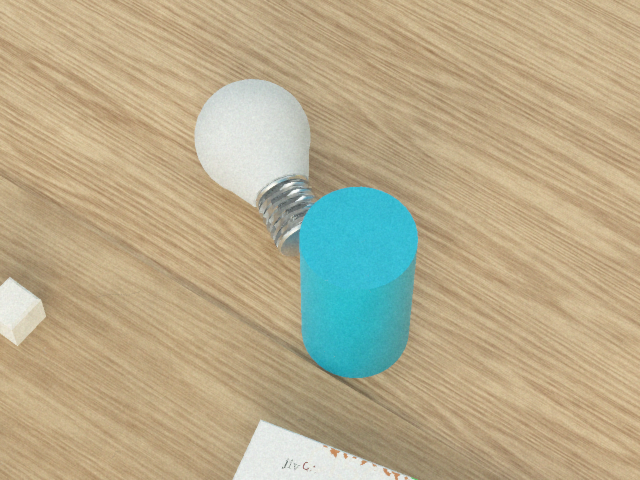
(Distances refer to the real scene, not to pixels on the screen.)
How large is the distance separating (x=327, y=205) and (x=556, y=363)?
0.129 meters

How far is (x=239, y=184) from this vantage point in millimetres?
734

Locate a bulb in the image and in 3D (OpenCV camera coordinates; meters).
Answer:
(260, 154), at (-0.025, -0.036, 0.727)

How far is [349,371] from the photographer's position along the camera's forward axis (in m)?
0.717

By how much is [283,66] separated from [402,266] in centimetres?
17.7

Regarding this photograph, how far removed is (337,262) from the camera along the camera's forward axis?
65.9 centimetres

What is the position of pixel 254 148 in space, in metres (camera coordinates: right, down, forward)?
(-0.028, -0.039, 0.727)

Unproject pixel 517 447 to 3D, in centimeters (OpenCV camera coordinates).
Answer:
(8.1, 8.6, 70.7)

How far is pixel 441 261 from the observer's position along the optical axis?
750 mm

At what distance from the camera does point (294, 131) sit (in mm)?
734

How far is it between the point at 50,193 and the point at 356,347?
16.6 centimetres

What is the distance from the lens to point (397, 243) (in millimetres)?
663

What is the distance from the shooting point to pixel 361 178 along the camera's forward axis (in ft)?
2.529

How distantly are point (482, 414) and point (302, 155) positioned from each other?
0.440ft

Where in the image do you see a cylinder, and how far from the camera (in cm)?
(357, 280), 65.5 cm

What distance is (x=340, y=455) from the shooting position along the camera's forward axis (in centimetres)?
67.7

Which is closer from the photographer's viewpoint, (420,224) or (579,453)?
(579,453)

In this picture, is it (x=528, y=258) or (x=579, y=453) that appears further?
(x=528, y=258)

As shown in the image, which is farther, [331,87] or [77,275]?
[331,87]
